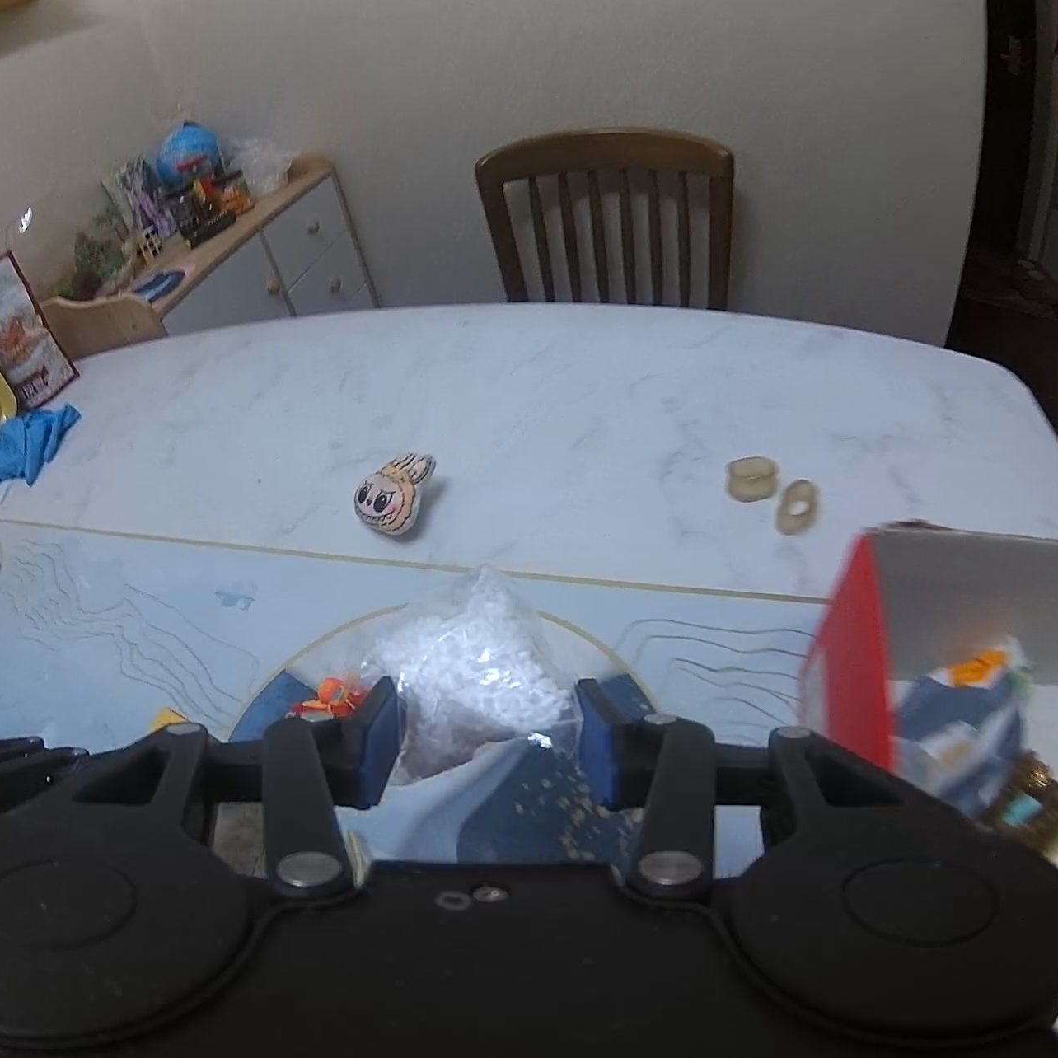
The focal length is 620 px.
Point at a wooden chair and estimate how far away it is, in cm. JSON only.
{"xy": [606, 218], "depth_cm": 102.8}
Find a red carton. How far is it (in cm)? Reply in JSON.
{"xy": [6, 325], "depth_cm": 59.2}
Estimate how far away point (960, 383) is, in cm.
38.9
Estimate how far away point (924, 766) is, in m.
0.17
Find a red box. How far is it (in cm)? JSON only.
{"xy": [846, 653], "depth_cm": 20.3}
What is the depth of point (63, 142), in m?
0.73
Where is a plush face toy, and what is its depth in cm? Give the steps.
Location: (394, 503)
Edges: (378, 533), (402, 454)
Size in pixels = sqrt((402 - 378)^2 + (533 - 454)^2) = 83 px
Actual size ≈ 5.5 cm
Distance = focal length * actual size / size in pixels = 620 * 5.5 / 83 = 41.1 cm
